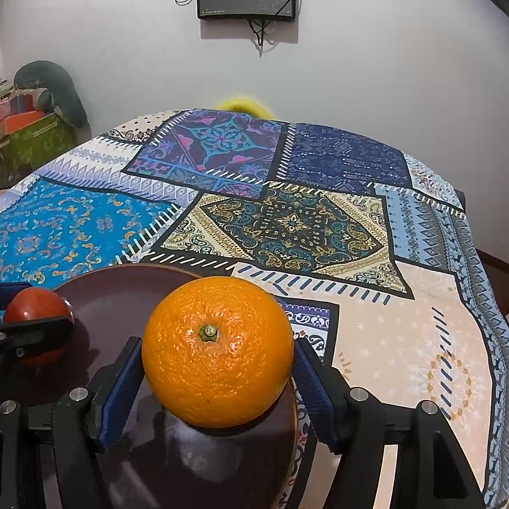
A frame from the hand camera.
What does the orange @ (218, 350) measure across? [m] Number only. 0.061
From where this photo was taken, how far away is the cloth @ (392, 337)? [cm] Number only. 15.6
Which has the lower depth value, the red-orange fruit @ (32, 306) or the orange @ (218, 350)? orange
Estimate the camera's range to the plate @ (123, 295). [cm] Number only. 16.9
